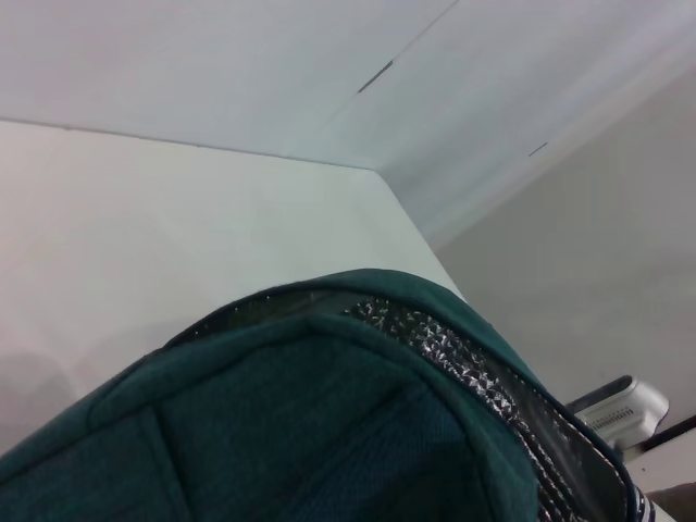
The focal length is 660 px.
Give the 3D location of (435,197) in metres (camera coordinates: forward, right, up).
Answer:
(1.204, 0.172, 0.122)

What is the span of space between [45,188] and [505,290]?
146.8cm

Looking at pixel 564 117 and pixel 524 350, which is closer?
pixel 564 117

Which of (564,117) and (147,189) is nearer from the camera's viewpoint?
(147,189)

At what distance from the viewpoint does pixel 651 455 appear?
167.4cm

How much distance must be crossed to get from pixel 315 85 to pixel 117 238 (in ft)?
0.77

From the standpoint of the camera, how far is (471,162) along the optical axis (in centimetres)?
111.4

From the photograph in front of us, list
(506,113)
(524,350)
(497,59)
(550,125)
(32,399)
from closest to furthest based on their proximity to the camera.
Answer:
(32,399) → (497,59) → (506,113) → (550,125) → (524,350)

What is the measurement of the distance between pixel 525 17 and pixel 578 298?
3.639 feet

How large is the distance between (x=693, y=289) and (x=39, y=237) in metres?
1.55

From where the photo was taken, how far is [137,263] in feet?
1.41

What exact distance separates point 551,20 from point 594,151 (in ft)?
3.04

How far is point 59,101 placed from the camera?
414 mm

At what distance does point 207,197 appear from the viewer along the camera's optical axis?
0.53 metres

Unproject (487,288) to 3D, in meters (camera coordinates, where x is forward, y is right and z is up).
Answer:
(1.752, 0.388, -0.065)

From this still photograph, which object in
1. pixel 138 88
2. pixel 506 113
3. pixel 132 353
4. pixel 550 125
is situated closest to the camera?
pixel 132 353

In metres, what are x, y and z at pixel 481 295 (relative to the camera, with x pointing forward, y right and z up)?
(1.762, 0.373, -0.082)

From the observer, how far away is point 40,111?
1.354ft

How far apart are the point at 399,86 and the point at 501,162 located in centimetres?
61.8

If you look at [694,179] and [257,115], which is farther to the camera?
[694,179]

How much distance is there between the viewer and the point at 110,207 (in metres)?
0.44

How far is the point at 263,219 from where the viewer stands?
1.922 feet

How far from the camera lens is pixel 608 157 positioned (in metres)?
1.58
